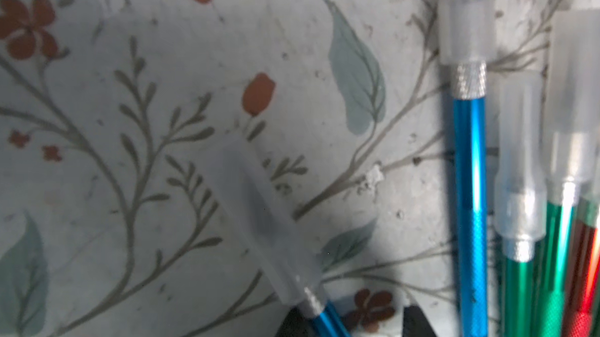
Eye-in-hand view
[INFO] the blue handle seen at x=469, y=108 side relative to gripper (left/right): right
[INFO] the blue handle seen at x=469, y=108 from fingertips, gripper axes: 2.8 cm right / 5.6 cm up / 1.2 cm forward
